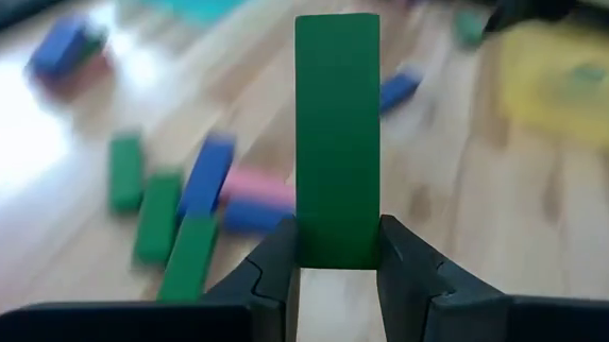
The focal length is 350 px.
more distant: pixel column 155, row 44 or pixel column 166, row 122 = pixel column 155, row 44
viewer distance to pixel column 163, row 206 = 245 millimeters
Euclidean pixel column 166, row 122–pixel column 237, row 284 = 285 millimeters
range offset pixel column 175, row 194 behind pixel column 237, row 284 = 189 millimeters
pixel column 525, row 164 depth (from camera) = 325 millimeters
camera range to pixel column 291, row 228 = 95 millimeters
